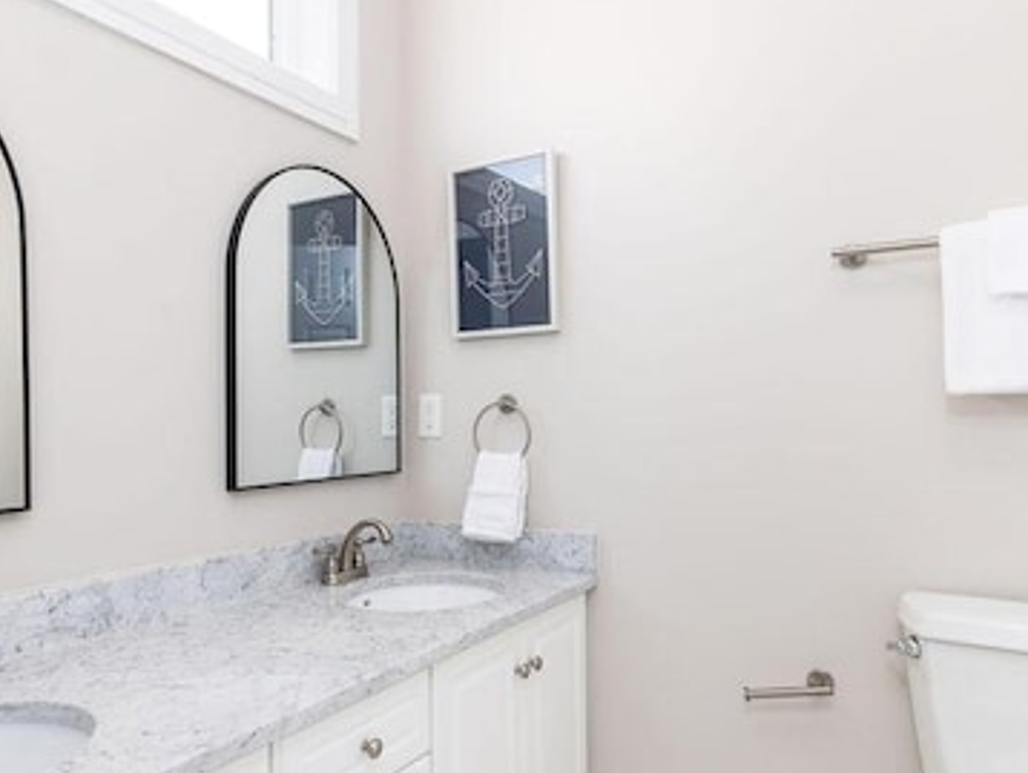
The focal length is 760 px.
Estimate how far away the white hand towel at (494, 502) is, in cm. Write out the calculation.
Edges: (494, 450), (494, 543)
Actual size ~ 23.6 cm
Apparent size = 543 - 450 = 93 px
Depth = focal length * actual size / apparent size = 760 * 23.6 / 93 = 192.9 cm
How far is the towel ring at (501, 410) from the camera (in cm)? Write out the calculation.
Edges: (470, 430), (533, 430)
Actual size ~ 16.4 cm
Apparent size = 533 - 470 = 63 px
Depth = focal length * actual size / apparent size = 760 * 16.4 / 63 = 197.8 cm
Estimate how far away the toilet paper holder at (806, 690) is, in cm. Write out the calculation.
Edges: (741, 689), (835, 683)
Actual size ~ 20.4 cm
Apparent size = sqrt((835 - 741)**2 + (689 - 683)**2) = 94 px
Depth = focal length * actual size / apparent size = 760 * 20.4 / 94 = 164.9 cm
